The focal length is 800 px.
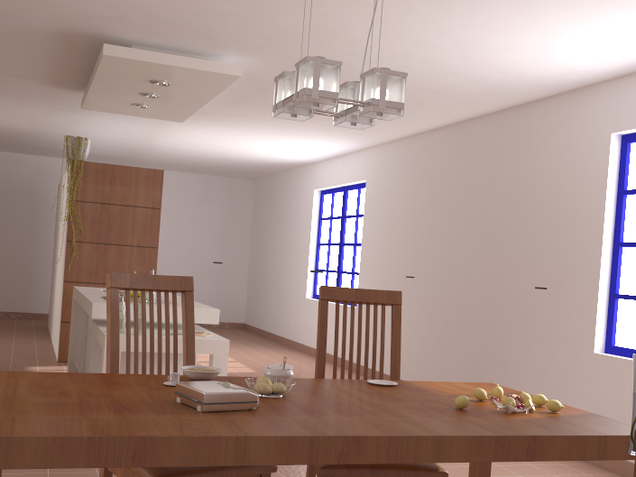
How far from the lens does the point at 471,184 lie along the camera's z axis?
683 cm

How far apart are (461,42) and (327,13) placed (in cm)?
86

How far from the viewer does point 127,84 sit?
233 inches

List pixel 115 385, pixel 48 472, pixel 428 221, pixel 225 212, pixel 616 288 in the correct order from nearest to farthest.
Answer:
pixel 115 385 → pixel 48 472 → pixel 616 288 → pixel 428 221 → pixel 225 212

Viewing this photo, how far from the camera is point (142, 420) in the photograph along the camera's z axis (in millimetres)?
1868

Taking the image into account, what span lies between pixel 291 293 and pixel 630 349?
6531 millimetres

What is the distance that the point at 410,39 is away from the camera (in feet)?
15.5

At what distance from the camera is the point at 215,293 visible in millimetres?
13165

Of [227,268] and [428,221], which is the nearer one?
[428,221]

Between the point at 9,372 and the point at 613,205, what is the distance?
13.4 feet

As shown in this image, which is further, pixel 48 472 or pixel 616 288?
pixel 616 288

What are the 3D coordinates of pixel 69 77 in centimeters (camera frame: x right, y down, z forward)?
(-199, -129, 647)

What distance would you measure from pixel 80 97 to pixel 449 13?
4.19 m

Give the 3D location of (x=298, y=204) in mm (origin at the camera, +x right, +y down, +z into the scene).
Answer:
(-276, -475, 11175)

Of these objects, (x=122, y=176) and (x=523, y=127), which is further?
(x=122, y=176)

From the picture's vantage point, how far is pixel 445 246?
7.16 meters

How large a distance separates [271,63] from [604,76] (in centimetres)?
220

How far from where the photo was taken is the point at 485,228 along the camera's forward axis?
21.5 ft

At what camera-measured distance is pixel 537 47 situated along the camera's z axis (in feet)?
15.4

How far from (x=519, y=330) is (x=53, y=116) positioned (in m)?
5.34

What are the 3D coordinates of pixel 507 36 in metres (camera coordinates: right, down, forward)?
(1.06, -1.13, 4.53)

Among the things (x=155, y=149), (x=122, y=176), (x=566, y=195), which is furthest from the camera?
(x=155, y=149)

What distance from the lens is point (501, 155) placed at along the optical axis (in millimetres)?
6443
